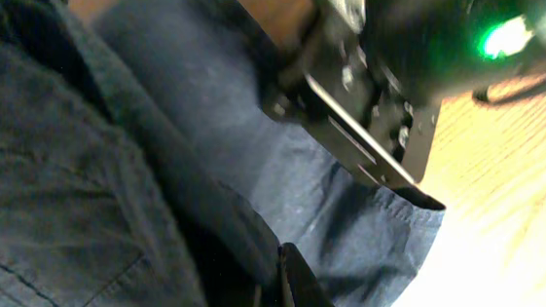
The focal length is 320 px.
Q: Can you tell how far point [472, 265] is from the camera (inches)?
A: 9.5 inches
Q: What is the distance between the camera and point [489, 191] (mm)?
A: 241 millimetres
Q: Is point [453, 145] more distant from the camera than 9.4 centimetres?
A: Yes
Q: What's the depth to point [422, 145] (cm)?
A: 12.6 centimetres
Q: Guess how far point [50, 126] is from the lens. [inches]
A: 6.8 inches
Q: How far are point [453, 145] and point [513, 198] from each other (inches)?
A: 2.6 inches
